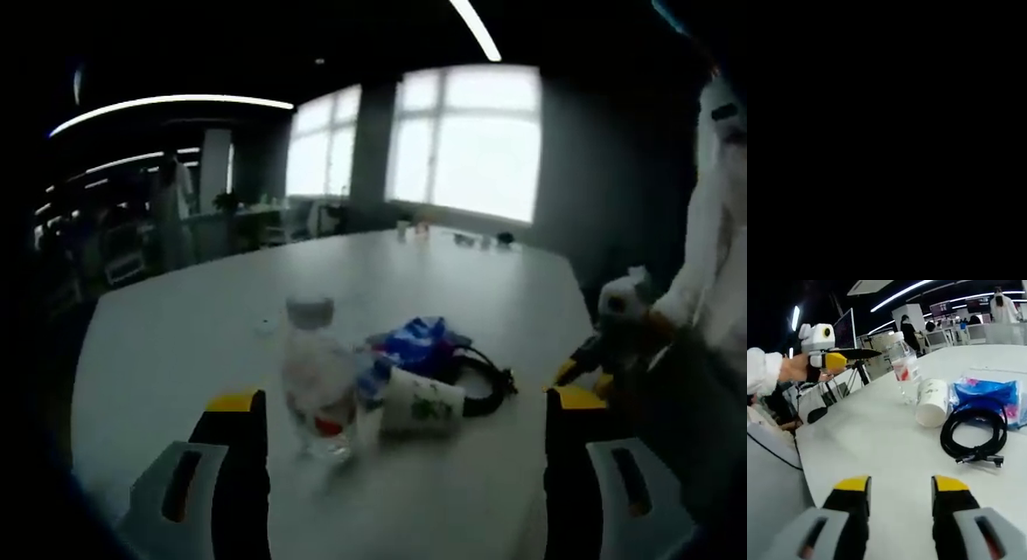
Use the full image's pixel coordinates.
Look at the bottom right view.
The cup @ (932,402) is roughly 0.053 m across.
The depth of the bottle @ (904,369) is 0.317 m.
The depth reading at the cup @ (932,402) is 0.232 m.
